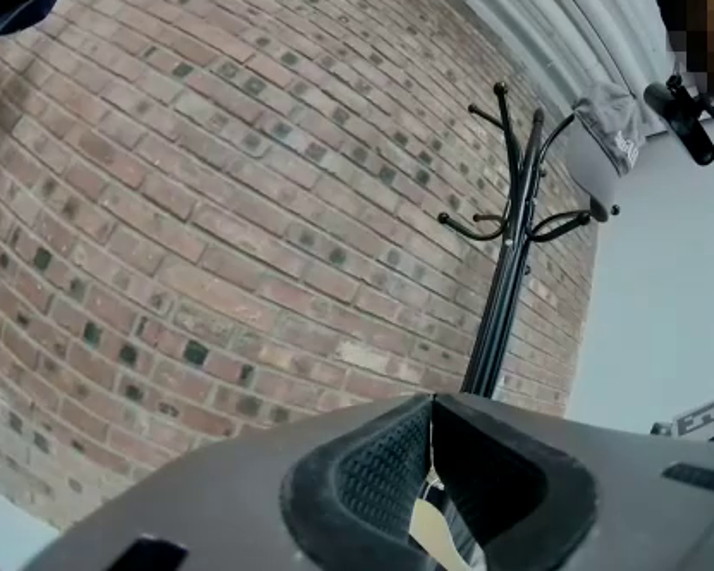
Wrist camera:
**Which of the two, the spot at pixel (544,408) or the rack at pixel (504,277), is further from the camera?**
the spot at pixel (544,408)

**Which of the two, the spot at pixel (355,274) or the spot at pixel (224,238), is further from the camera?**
the spot at pixel (355,274)

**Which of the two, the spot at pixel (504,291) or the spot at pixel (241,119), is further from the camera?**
the spot at pixel (241,119)

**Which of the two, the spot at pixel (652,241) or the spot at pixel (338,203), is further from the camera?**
the spot at pixel (652,241)

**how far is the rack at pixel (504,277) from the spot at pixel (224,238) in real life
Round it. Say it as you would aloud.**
twenty inches

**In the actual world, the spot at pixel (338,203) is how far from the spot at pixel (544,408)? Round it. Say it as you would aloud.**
forty-three inches

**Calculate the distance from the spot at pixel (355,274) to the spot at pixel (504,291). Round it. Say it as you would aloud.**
thirteen inches

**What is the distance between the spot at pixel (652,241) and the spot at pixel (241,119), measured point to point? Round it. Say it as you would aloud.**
sixty-seven inches

